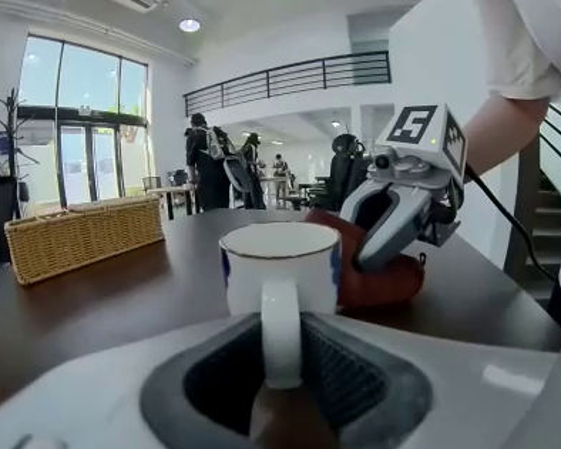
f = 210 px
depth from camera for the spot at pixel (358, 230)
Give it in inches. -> 7.4 in
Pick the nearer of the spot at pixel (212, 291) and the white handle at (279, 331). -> The white handle at (279, 331)
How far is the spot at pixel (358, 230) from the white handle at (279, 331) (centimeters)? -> 12.7 cm
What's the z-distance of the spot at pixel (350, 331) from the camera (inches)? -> 3.2 in
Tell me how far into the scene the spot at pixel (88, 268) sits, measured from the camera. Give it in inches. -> 11.3 in
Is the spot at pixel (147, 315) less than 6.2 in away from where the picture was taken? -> No
